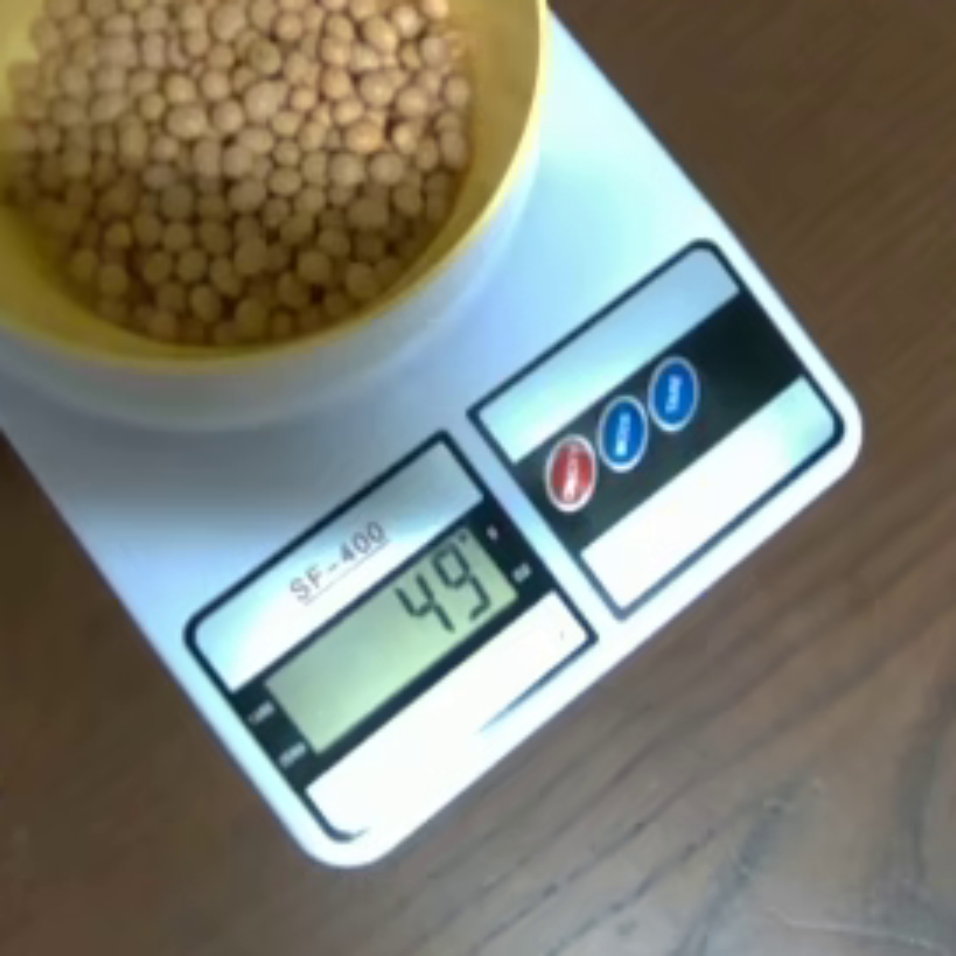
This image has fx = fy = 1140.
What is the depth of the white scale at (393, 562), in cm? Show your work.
Real size ≈ 15.1 cm
Opposite edges: (108, 577), (673, 162)
Size in the image = √((673 - 108)² + (577 - 162)²) = 701 px
Depth = focal length × real size / size in the image = 1140 × 15.1 / 701 = 24.6 cm
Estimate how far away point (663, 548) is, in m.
0.246
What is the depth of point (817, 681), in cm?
25.8
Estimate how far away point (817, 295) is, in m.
0.278
